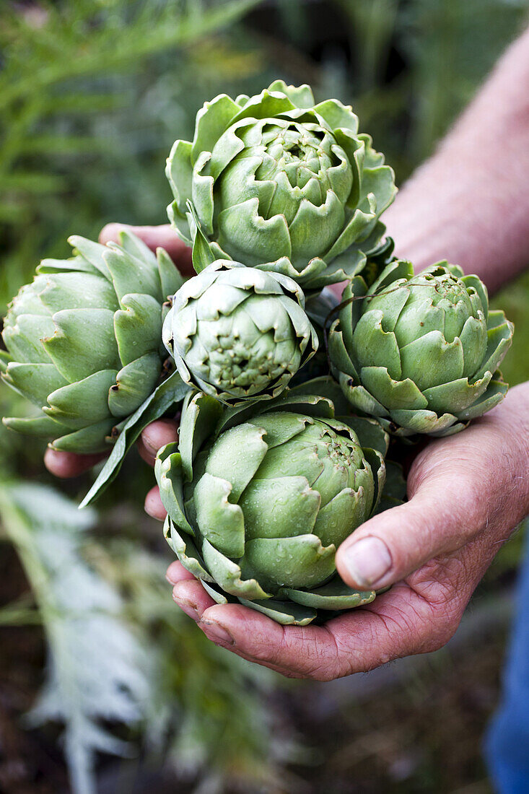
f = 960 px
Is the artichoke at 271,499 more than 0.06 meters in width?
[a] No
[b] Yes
[b] Yes
